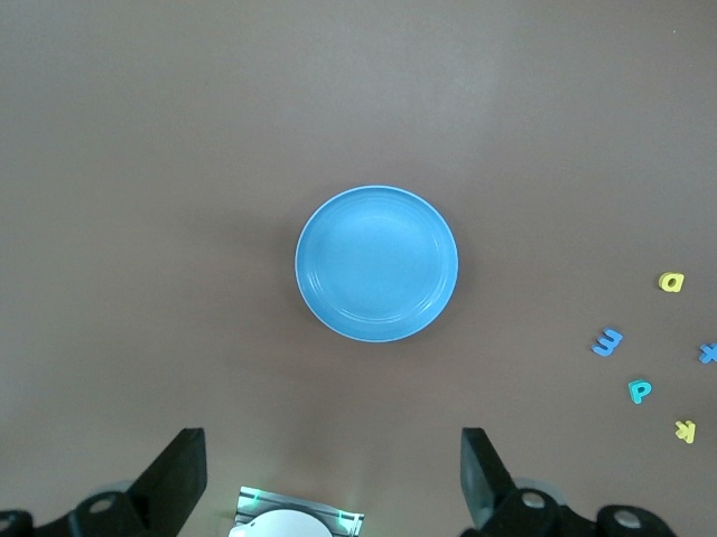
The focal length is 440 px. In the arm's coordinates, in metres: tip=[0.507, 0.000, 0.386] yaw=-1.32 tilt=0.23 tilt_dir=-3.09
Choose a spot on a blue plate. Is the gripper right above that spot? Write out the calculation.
Blue plate: pixel (376, 254)
Spot straight below the gripper: (367, 225)
Offset right in the image ≈ 0.012 m
Offset up in the image ≈ -0.036 m
Image right, in the arm's axes = (cos(yaw), sin(yaw)) = (cos(-1.32), sin(-1.32)) = (0.248, -0.969)
Image up, in the arm's axes = (-sin(yaw), cos(yaw)) = (0.969, 0.248)
Move = offset right · image right + offset up · image up = 0.012 · (0.248, -0.969) + (-0.036) · (0.969, 0.248) = (-0.032, -0.021) m
Goal = tip + move = (0.507, 0.000) + (-0.032, -0.021) = (0.475, -0.021) m
Distance to move = √((-0.032)² + (-0.021)²) = 0.038 m
Lined up (within 0.02 m)? 0.038 ≥ 0.02, so no
